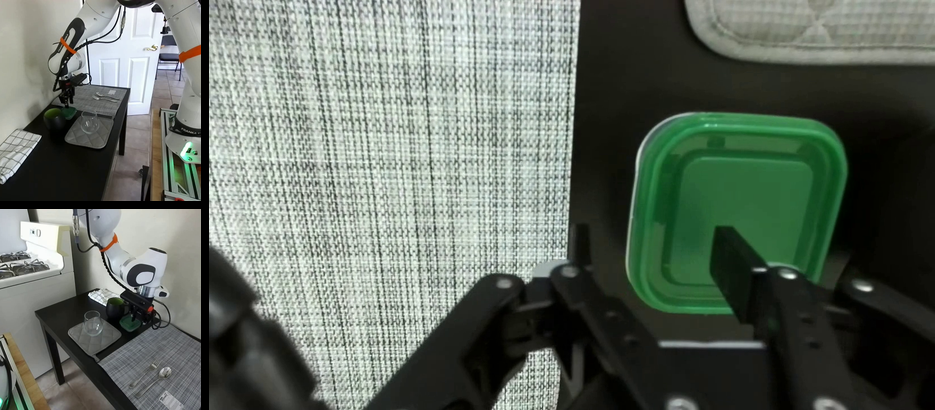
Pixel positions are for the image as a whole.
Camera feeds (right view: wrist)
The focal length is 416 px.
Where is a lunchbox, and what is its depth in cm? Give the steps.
Position in the image: (641, 162)
Edge pixels: (630, 207), (836, 223)
Size in pixels = sqrt((836 - 630)^2 + (223 - 207)^2) = 207 px
Actual size ≈ 8.8 cm
Depth = focal length * actual size / size in pixels = 416 * 8.8 / 207 = 17.7 cm
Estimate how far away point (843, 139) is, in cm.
20.2
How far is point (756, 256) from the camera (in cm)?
13.8
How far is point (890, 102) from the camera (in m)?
0.197
